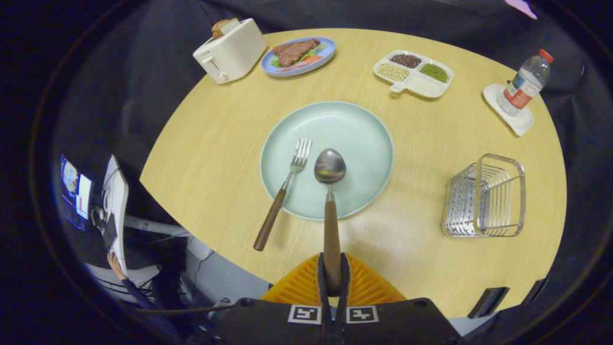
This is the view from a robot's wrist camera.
fork (x, y):
(285,191)
holder position in the image:
(485,196)
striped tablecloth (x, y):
Not in the image
the plate at (371,132) depth from viewpoint (cm):
28.3
